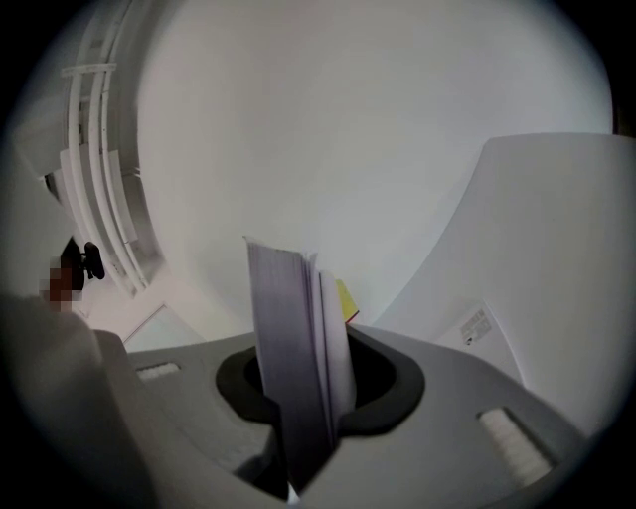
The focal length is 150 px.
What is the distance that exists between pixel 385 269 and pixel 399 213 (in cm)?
17.7

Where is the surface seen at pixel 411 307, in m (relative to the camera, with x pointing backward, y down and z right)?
(-0.363, 0.157, 0.256)

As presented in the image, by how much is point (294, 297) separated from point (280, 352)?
3.0cm

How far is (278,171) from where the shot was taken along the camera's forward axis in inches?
14.83

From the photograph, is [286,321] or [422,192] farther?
[422,192]

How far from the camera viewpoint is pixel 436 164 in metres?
0.253

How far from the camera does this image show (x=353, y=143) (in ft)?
0.957

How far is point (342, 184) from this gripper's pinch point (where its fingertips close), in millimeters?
331

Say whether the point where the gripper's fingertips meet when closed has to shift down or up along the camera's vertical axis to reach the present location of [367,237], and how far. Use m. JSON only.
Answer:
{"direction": "up", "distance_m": 0.091}

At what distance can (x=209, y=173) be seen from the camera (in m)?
0.436

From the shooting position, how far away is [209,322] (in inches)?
40.19

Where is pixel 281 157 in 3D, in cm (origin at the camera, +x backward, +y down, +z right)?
(-35.4, -24.7, -9.9)

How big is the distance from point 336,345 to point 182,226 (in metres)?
0.944

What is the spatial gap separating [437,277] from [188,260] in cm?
118.1

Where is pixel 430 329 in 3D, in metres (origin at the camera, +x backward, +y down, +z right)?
(-0.257, 0.169, 0.239)

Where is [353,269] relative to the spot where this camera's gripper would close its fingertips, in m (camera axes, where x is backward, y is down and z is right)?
(-0.362, 0.007, 0.115)

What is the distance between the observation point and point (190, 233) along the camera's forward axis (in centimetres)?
63.2

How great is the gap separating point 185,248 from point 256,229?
62.1 centimetres

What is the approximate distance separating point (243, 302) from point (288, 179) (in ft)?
2.283

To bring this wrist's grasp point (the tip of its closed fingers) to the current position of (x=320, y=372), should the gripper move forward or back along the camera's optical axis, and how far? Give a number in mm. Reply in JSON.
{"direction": "back", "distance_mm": 33}

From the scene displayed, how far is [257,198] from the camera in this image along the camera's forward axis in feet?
1.439

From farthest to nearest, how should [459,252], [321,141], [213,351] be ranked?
[321,141], [459,252], [213,351]

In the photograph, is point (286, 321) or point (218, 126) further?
point (218, 126)

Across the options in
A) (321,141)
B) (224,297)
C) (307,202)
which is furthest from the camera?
(224,297)

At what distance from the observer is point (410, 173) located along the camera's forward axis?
28.5cm

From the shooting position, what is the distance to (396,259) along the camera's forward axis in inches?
15.91
